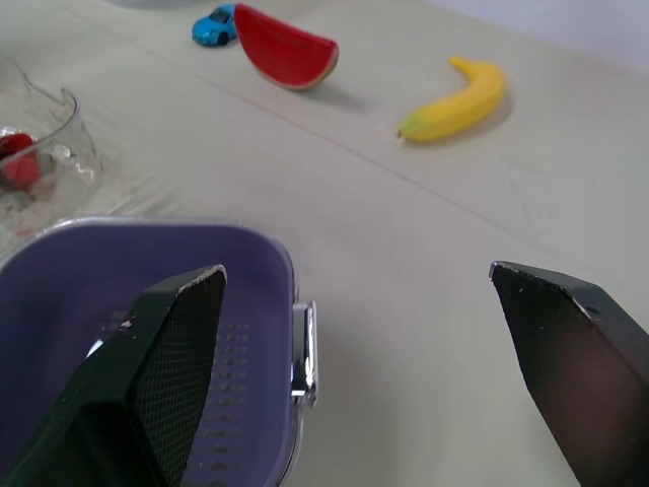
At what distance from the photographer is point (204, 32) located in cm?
49.1

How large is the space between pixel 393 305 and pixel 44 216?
0.914ft

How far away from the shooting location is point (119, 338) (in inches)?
2.49

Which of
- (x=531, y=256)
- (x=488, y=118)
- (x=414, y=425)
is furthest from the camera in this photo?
(x=488, y=118)

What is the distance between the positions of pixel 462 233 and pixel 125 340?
29.9 centimetres

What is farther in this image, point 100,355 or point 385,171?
point 385,171

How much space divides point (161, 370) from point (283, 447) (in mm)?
111

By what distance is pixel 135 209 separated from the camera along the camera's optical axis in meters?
0.32

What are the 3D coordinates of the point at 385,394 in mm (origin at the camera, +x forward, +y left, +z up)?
(231, -36, -87)

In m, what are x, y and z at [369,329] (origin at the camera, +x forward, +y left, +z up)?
(0.261, -0.029, -0.056)

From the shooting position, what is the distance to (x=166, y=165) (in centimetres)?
35.8

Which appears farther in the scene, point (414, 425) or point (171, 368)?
point (414, 425)

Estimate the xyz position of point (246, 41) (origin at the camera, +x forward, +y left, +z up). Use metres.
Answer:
(0.440, 0.086, 0.225)

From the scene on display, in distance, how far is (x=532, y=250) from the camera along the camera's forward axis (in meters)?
0.32

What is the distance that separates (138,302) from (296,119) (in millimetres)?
369

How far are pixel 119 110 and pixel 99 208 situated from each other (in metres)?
0.14

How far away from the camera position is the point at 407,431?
216 millimetres

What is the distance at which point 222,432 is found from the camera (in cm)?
20.8

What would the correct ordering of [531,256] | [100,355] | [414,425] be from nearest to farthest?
[100,355]
[414,425]
[531,256]

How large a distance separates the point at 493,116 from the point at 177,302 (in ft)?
1.43

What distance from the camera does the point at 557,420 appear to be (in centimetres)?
7.4

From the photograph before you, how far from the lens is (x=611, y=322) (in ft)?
0.21

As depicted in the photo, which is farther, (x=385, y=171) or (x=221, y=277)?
(x=385, y=171)
